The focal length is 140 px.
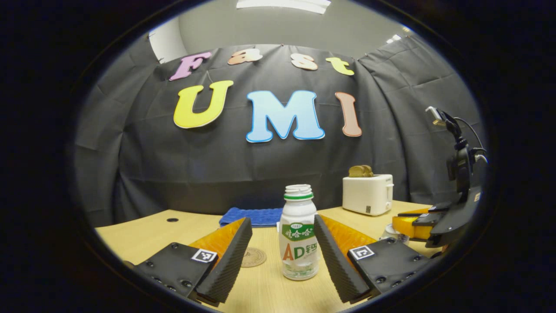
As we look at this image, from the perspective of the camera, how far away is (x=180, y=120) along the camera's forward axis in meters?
0.500

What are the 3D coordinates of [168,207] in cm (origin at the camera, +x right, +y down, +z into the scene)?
(-53.7, 27.1, 48.6)

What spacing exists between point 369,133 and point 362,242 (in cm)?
63.8

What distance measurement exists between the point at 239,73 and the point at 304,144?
48.4cm

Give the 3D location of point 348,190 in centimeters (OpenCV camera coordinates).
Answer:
(25.0, 12.8, 43.8)

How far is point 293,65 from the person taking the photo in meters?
0.534

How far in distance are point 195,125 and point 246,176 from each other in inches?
13.12

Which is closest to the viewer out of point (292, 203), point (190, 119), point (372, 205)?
point (292, 203)

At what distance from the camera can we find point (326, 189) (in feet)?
1.725

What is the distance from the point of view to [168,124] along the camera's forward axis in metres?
0.500

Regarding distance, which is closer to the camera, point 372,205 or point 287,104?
point 372,205

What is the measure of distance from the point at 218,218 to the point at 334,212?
0.433 meters

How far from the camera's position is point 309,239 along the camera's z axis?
0.130 meters

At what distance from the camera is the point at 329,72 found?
551mm

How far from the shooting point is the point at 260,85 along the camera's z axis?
20.81 inches

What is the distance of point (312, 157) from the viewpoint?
1.742ft

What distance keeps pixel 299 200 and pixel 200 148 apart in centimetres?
51.8

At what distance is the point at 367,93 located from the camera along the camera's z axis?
0.550 metres

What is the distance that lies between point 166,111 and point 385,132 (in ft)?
3.669

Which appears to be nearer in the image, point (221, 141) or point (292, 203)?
point (292, 203)

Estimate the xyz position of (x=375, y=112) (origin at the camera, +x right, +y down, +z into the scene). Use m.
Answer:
(0.504, -0.271, 0.546)

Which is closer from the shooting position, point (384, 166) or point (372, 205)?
point (372, 205)

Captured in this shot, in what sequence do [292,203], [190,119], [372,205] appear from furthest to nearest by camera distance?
[190,119], [372,205], [292,203]
